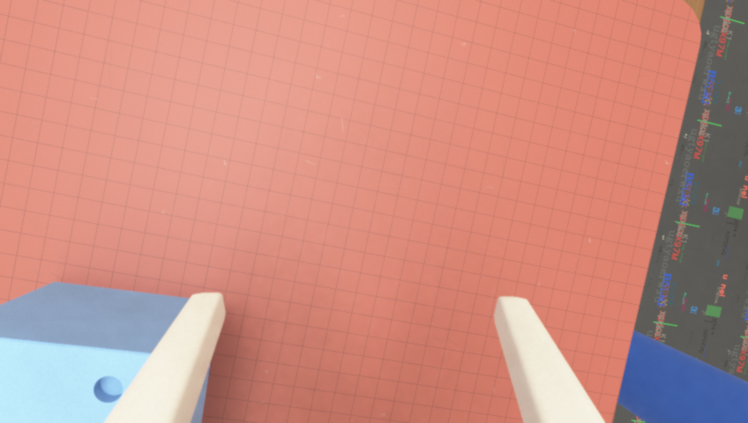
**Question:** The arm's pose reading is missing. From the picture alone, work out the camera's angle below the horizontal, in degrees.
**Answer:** 81

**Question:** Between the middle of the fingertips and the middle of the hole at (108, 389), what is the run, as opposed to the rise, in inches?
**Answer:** 3

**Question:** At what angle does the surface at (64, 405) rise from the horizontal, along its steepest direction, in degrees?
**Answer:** 0

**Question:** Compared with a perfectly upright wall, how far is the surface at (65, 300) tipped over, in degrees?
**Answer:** 0

